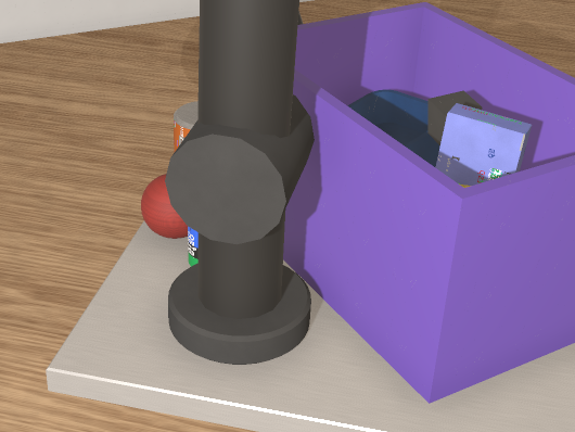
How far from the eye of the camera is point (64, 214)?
7.928ft

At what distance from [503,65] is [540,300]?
285mm

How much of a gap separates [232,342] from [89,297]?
4.201ft

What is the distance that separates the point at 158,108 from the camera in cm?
294.3

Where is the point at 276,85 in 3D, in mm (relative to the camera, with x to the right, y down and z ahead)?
(-10, -109, 816)

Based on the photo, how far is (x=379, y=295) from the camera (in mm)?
928

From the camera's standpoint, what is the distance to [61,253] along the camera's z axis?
2.273 metres

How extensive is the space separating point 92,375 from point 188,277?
0.142 meters

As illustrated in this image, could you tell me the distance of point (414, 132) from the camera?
113.7 cm

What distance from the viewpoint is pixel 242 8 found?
771mm

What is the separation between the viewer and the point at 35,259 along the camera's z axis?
2246mm

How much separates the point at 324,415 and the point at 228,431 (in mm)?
966

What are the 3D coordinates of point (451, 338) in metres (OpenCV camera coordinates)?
(0.146, 0.108, 0.868)

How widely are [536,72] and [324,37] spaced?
237mm

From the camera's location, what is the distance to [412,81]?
120.7 centimetres

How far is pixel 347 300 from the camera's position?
38.68 inches

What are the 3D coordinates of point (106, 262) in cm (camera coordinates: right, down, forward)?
(-41.7, 10.6, 225.1)
